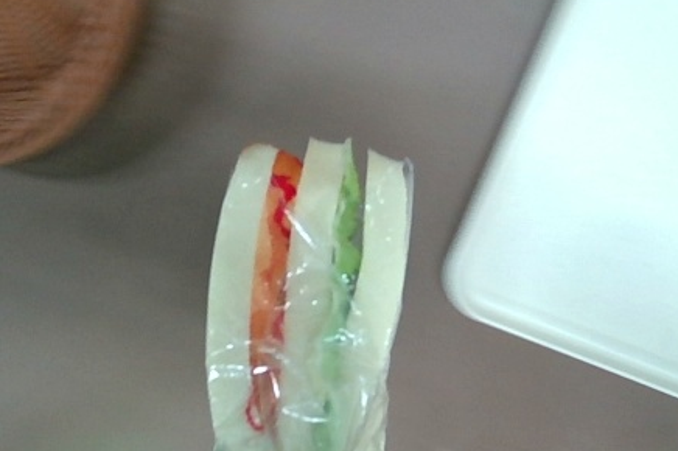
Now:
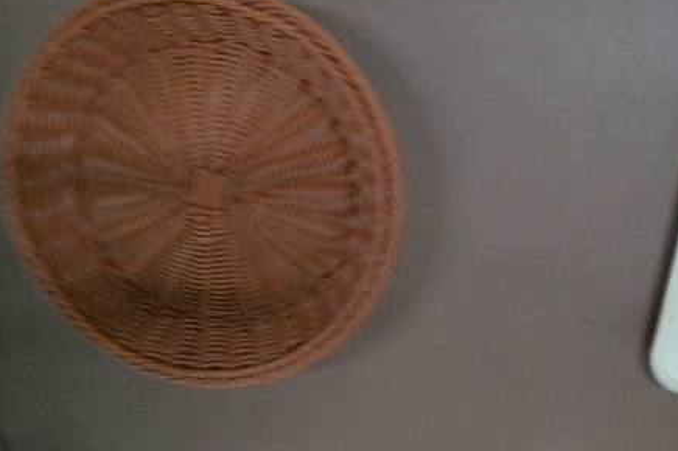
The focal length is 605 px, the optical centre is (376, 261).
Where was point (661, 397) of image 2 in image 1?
[456, 321]
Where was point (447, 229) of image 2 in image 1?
[233, 38]
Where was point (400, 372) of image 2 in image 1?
[159, 210]
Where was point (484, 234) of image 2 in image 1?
[278, 56]
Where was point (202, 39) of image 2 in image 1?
out of view
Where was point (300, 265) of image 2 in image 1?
[39, 34]
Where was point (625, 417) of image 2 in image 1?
[411, 333]
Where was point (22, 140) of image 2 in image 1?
out of view
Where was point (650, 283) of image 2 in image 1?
[470, 174]
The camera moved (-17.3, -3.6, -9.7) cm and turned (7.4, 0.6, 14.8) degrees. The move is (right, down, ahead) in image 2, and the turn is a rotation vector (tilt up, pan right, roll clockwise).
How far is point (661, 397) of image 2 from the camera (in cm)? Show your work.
Match in image 1: (456, 321)
Lens distortion: small
With the camera's turn undone = (456, 321) rotated by (-7.4, -0.6, -14.8) degrees = (474, 378)
Shift in x = 474 - 661 = -187 px
Pixels from centre = 474 - 376 = 98 px
Depth = (focal length · move right - pixels from centre · move ahead) / shift = (605 · (-17.3) - 98 · (-9.7)) / (-187) = (-10466.5 - (-950.6)) / (-187) = -9515.9 / (-187) = 50.9 cm
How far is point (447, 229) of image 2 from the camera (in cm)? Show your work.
Match in image 1: (233, 38)
Lens distortion: small
With the camera's turn undone = (233, 38) rotated by (-7.4, -0.6, -14.8) degrees = (190, 164)
Shift in x = 190 - 447 = -257 px
Pixels from centre = 190 - 376 = -186 px
Depth = (focal length · move right - pixels from centre · move ahead) / shift = (605 · (-17.3) - (-186) · (-9.7)) / (-257) = (-10466.5 - 1804.2) / (-257) = -12270.7 / (-257) = 47.7 cm
